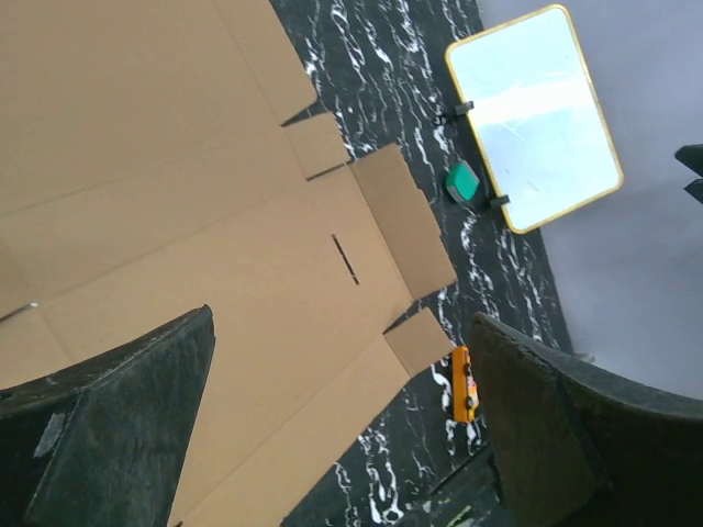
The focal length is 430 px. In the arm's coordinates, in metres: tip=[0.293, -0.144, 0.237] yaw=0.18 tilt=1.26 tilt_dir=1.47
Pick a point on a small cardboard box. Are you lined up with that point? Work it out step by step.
Small cardboard box: at (162, 194)
Spot straight below the gripper: (141, 355)
Error right in the image ≈ -0.001 m
Error up in the image ≈ 0.126 m
Image right, in the arm's axes = (cos(yaw), sin(yaw)) = (cos(0.18), sin(0.18)) = (0.984, 0.179)
Image up, in the arm's axes = (-sin(yaw), cos(yaw)) = (-0.179, 0.984)
Move = error right · image right + error up · image up = -0.001 · (0.984, 0.179) + 0.126 · (-0.179, 0.984) = (-0.024, 0.124) m
Goal = tip + move = (0.293, -0.144) + (-0.024, 0.124) = (0.269, -0.020) m
Length of the move = √((-0.024)² + 0.124²) = 0.126 m
Lined up (within 0.02 m)? 0.126 ≥ 0.02, so no
